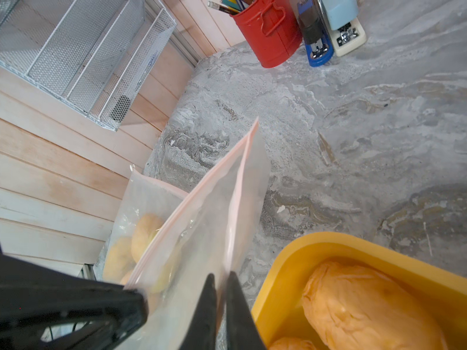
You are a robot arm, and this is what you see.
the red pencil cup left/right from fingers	right: 0.075 m
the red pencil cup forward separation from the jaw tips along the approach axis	0.348 m
